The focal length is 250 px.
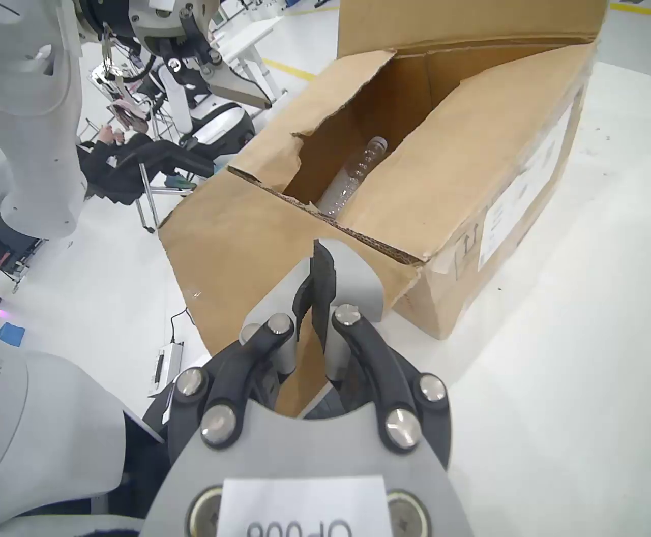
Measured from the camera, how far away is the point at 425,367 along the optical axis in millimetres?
248

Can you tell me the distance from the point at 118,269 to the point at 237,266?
8.484 ft

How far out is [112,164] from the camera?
148.9 cm

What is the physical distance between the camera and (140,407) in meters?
1.21

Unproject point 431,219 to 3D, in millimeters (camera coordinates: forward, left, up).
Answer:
(148, -69, 23)

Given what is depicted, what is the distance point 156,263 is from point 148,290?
25.1 cm

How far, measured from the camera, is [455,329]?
253 mm

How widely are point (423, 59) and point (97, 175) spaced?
1.90 metres

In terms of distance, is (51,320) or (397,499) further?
(51,320)

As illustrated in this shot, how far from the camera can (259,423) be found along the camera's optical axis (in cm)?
5.8

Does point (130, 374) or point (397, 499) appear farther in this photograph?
point (130, 374)

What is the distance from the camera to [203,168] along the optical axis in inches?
75.43

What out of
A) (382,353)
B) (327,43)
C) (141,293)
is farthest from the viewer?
(327,43)

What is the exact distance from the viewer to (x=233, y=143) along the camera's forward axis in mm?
2050

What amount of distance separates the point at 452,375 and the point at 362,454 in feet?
0.75

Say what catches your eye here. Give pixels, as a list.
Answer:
- clear bottle (355, 170)

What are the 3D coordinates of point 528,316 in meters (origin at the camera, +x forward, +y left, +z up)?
(0.227, -0.206, -0.057)

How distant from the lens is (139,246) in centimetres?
218.3
